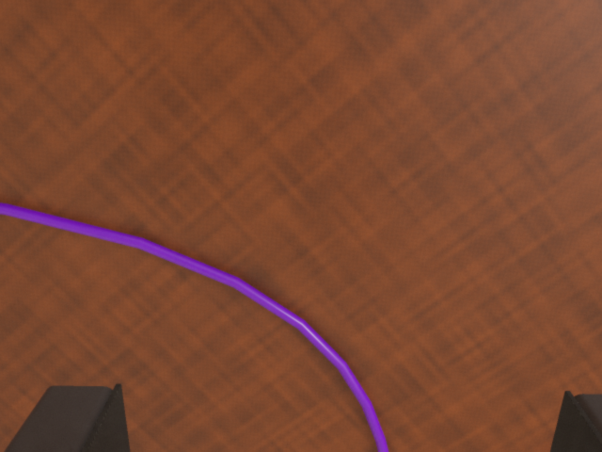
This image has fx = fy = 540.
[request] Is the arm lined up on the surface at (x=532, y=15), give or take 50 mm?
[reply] No
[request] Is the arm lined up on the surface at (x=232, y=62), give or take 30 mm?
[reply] No
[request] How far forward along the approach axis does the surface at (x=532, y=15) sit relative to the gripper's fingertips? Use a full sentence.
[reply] Ignoring sideways offset, the surface at (x=532, y=15) is ahead of the fingertips along the gripper's pointing direction by 103 mm.
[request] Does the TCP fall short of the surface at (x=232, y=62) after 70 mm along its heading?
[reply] Yes
